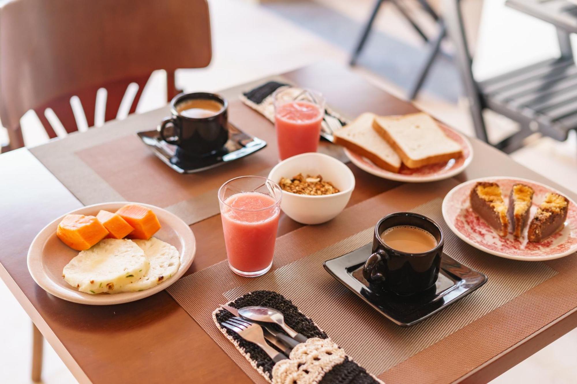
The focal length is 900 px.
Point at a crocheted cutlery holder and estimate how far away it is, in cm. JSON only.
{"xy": [303, 355], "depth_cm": 87.9}
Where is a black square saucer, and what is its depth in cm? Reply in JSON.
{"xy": [404, 305], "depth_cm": 94.4}
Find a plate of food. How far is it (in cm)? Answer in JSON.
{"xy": [110, 253], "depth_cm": 97.6}
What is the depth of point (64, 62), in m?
1.373
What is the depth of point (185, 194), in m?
1.137
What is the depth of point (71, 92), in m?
1.403
